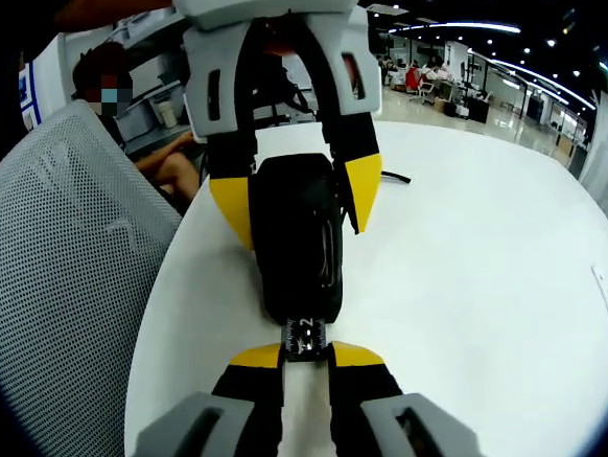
shallower of the black strap at x=403, y=178 and the case at x=298, y=232 ... The case.
farther object (point x=419, y=225 | point x=410, y=111) ... Point x=410, y=111.
range to point x=211, y=319 ... 140mm.
range to point x=283, y=66 ... 852mm.
